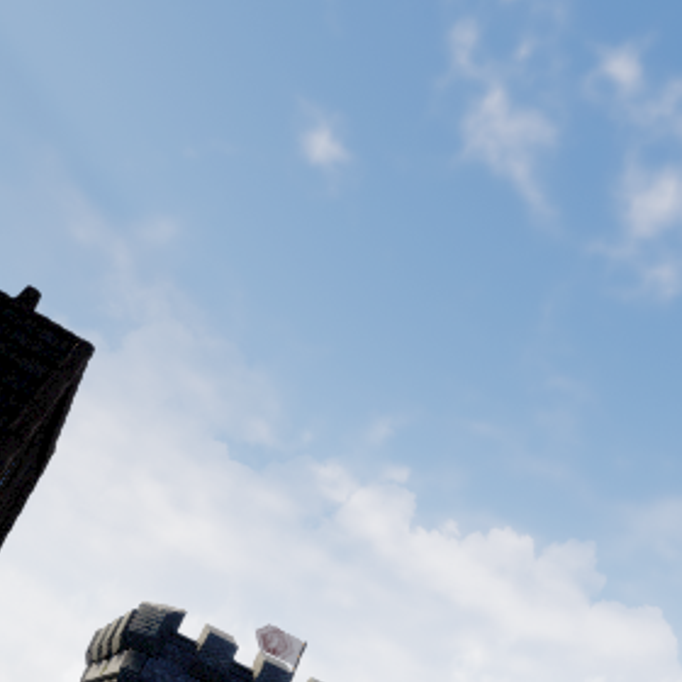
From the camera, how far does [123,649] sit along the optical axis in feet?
96.4

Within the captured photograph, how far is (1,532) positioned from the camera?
29.2 ft

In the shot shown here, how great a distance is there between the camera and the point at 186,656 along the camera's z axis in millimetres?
28231

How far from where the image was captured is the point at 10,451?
5331 mm

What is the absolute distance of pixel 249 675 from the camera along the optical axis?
29.0m

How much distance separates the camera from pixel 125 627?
97.9 feet
